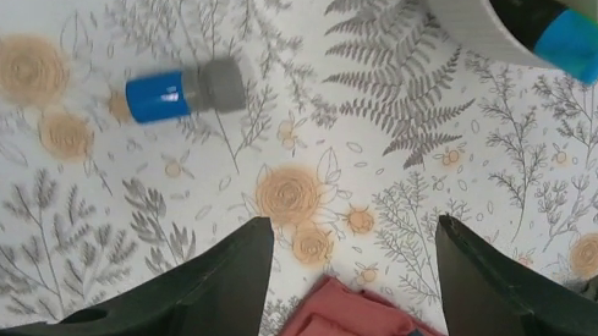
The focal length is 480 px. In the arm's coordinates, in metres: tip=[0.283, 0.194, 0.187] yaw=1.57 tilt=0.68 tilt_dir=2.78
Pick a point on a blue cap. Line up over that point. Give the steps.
Blue cap: at (571, 42)
Going straight down, the gripper lands at: (281, 127)
Offset right in the image ≈ 0.127 m
Offset up in the image ≈ 0.055 m
Image right, in the arm's axes = (cos(yaw), sin(yaw)) = (cos(1.57), sin(1.57)) = (0.001, 1.000)
Image up, in the arm's axes = (-sin(yaw), cos(yaw)) = (-1.000, 0.001)
Move = offset right · image right + offset up · image up = 0.127 · (0.001, 1.000) + 0.055 · (-1.000, 0.001) = (-0.055, 0.127) m
Target = tip + move = (0.283, 0.194) + (-0.055, 0.127) = (0.228, 0.321) m
Length of the move = √((-0.055)² + 0.127²) = 0.138 m
Lined up to begin with (within 0.02 m)? 0.138 ≥ 0.02, so no
